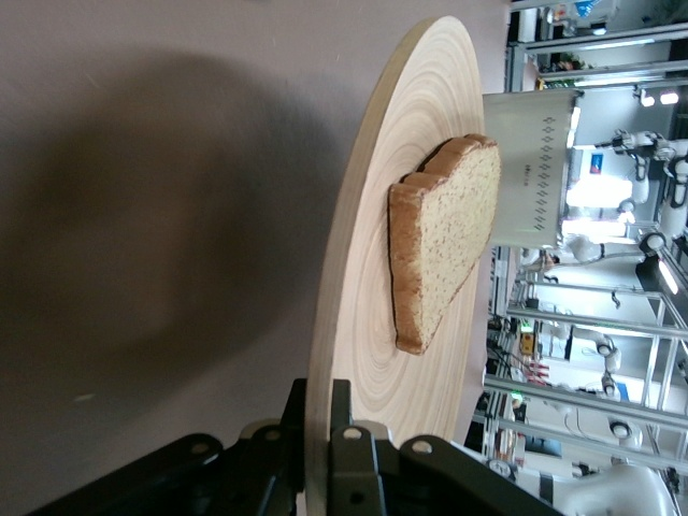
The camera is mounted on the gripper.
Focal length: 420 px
1. Where in the image can you see a plate? Not visible? Then just say "missing".
column 360, row 323
2. Locate the bread with one point. Not visible? Then just say "missing".
column 447, row 242
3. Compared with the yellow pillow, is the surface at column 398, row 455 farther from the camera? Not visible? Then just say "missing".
missing
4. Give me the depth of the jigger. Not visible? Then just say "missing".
missing
